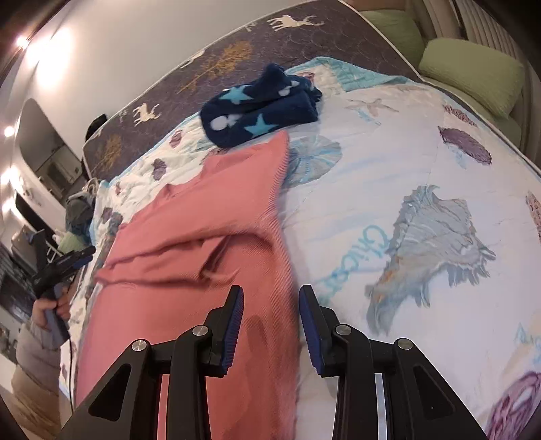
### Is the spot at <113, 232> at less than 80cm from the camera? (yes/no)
Yes.

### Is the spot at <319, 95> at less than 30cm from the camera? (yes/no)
No.

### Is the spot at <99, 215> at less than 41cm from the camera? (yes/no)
No.

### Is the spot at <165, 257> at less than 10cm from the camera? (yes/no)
No.

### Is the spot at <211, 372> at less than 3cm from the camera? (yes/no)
No.

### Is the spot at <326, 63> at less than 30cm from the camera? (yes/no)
No.

